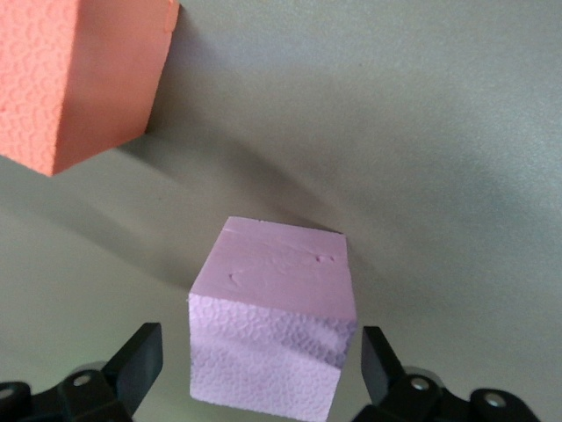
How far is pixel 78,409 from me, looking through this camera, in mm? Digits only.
87
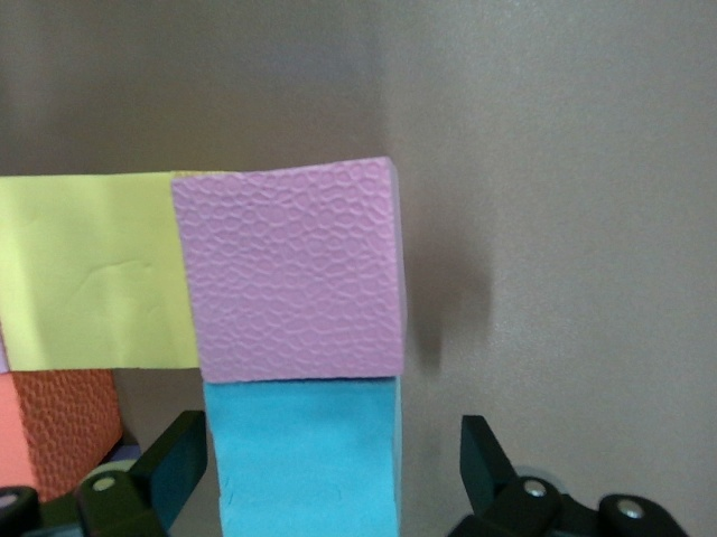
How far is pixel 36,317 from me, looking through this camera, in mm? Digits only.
129
